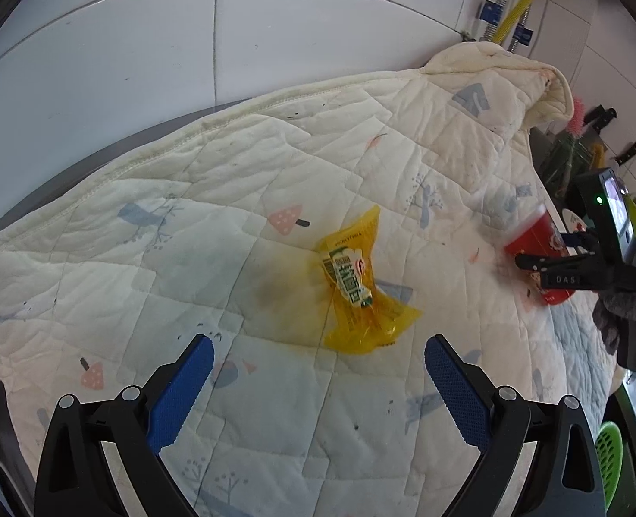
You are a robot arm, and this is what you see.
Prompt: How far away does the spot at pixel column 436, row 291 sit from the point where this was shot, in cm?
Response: The depth is 23.2 cm.

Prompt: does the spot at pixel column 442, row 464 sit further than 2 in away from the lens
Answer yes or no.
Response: yes

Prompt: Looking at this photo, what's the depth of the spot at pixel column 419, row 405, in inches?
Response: That's 6.6 in.

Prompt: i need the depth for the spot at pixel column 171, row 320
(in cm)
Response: Estimated at 17.2 cm.

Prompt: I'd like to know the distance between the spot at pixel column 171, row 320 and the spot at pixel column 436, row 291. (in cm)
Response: Around 22.8 cm, point to point.

